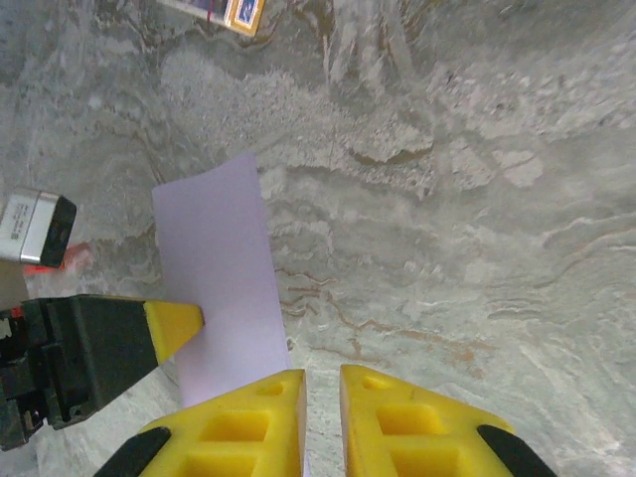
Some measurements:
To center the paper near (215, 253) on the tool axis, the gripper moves 6.8 cm to the left and 4.4 cm down.
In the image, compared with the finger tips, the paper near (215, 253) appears higher.
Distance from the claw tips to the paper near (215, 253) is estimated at 17.4 cm.
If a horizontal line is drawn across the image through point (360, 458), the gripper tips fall above it.
